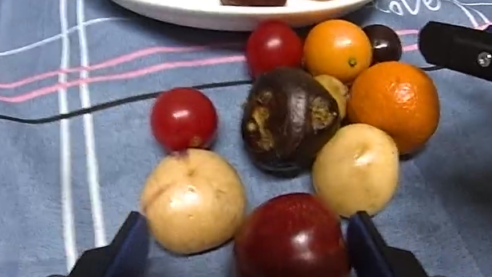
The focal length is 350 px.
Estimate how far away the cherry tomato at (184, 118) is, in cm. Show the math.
Real size ~ 2.9 cm
Edges: (150, 123), (216, 115)
Apparent size = sqrt((216 - 150)**2 + (123 - 115)**2) = 66 px
Depth = focal length * real size / apparent size = 350 * 2.9 / 66 = 15.4 cm
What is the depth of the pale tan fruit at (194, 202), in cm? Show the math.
Real size ~ 3.7 cm
Edges: (176, 153), (211, 249)
Apparent size = sqrt((211 - 176)**2 + (249 - 153)**2) = 102 px
Depth = focal length * real size / apparent size = 350 * 3.7 / 102 = 12.7 cm
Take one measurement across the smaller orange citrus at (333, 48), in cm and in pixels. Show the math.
Real size ~ 3.7 cm
Edges: (304, 41), (372, 59)
Apparent size = sqrt((372 - 304)**2 + (59 - 41)**2) = 70 px
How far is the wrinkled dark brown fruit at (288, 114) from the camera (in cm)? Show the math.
Real size ~ 4.3 cm
Edges: (254, 165), (314, 77)
Apparent size = sqrt((314 - 254)**2 + (165 - 77)**2) = 107 px
Depth = focal length * real size / apparent size = 350 * 4.3 / 107 = 14.1 cm
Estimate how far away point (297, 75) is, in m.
0.14
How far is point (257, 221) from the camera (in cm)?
10.9
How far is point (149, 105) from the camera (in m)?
0.17
